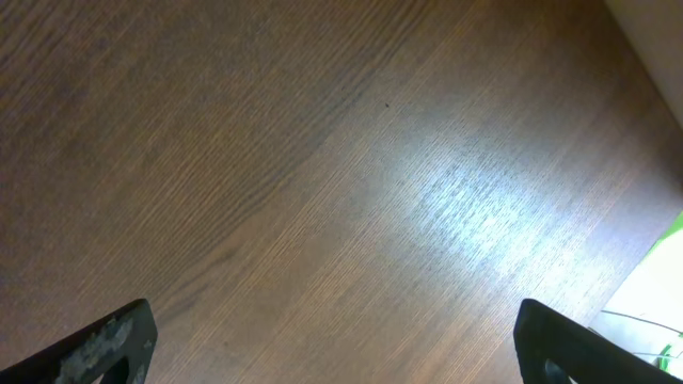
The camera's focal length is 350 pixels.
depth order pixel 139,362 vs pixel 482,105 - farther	Pixel 482,105
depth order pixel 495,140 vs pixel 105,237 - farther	Pixel 495,140
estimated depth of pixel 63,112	22.2 cm
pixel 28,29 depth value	20.9 cm
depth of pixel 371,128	27.9 cm
